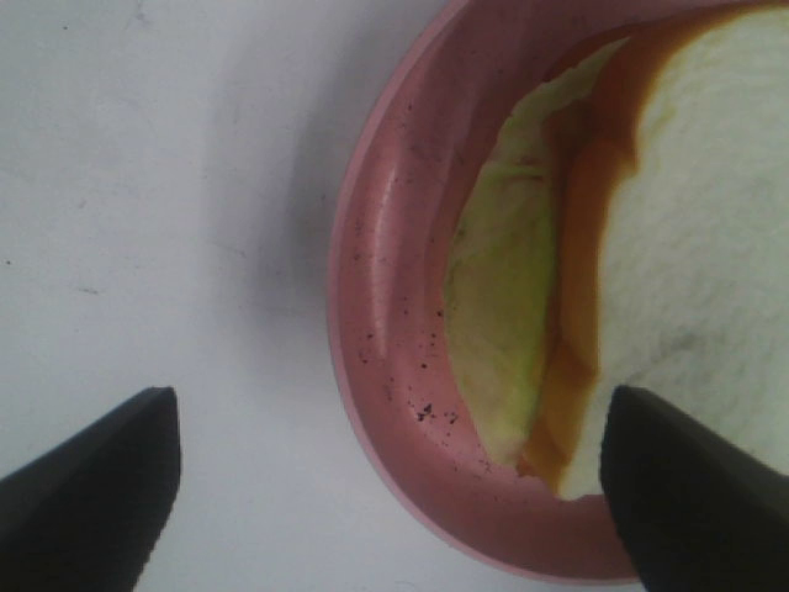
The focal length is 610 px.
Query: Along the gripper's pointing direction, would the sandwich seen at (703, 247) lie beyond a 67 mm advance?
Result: Nope.
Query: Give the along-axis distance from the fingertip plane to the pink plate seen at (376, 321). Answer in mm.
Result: 78 mm.
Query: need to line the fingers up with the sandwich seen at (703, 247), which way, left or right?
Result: Right.
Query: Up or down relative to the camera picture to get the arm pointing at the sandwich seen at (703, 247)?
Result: Up.
